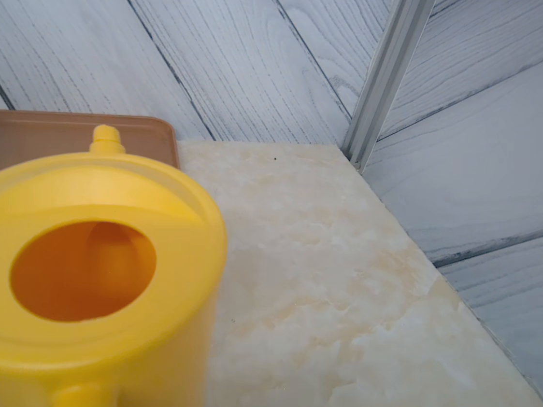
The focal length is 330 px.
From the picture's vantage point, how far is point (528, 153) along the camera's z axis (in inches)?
13.06

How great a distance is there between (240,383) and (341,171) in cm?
29.2

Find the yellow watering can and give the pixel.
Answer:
[73,268]

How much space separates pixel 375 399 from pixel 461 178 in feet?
0.87

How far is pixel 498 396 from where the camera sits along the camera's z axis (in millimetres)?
224

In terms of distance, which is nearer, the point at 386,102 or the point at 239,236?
the point at 239,236

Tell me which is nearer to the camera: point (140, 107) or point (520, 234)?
point (520, 234)

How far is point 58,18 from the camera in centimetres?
31.7

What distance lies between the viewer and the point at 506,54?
0.37 metres

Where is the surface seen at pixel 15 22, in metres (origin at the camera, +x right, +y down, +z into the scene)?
(-0.254, -0.166, 0.307)

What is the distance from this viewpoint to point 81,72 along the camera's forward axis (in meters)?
0.34

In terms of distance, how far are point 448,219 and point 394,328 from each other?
0.584 ft

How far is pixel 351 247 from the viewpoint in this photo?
0.31 metres

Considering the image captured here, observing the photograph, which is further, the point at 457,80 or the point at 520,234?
the point at 457,80

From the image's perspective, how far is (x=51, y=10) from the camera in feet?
1.02

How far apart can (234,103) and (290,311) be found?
0.26 meters

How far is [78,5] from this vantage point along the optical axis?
318 mm

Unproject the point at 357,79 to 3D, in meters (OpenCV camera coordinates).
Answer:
(0.102, -0.141, 0.437)
